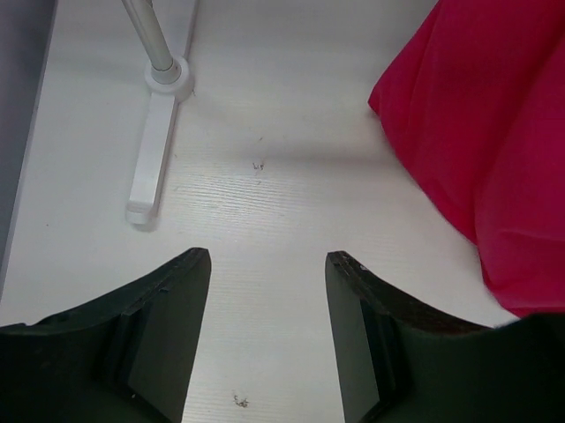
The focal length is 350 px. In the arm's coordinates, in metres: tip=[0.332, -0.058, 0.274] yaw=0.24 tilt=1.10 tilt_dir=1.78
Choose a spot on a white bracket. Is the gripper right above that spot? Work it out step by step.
White bracket: at (169, 79)
Spot straight below the gripper: (261, 279)
Offset right in the image ≈ -0.114 m
Offset up in the image ≈ 0.232 m
Image right, in the arm's axes = (cos(yaw), sin(yaw)) = (cos(0.24), sin(0.24)) = (0.971, 0.238)
Image up, in the arm's axes = (-sin(yaw), cos(yaw)) = (-0.238, 0.971)
Move = offset right × image right + offset up × image up = -0.114 × (0.971, 0.238) + 0.232 × (-0.238, 0.971) = (-0.166, 0.198) m
Target = tip + move = (0.332, -0.058) + (-0.166, 0.198) = (0.166, 0.140) m
Length of the move = √((-0.166)² + 0.198²) = 0.258 m
Lined up (within 0.02 m)? 0.258 ≥ 0.02, so no
